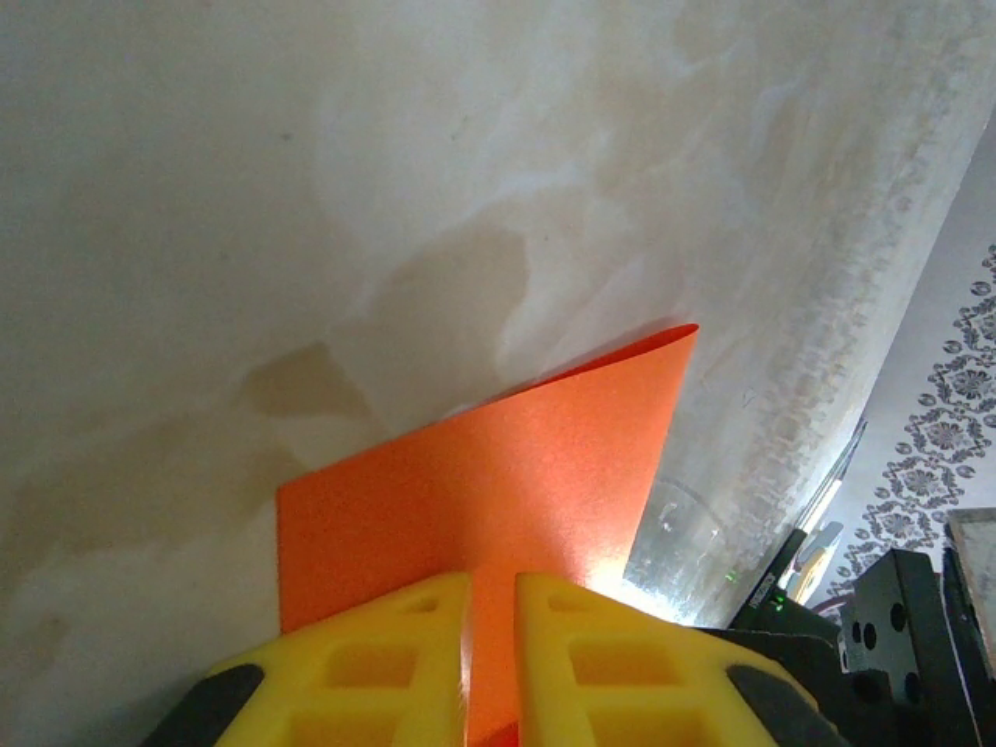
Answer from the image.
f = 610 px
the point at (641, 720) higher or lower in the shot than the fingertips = lower
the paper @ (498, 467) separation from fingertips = 0.8 inches
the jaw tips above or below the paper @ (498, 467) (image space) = below
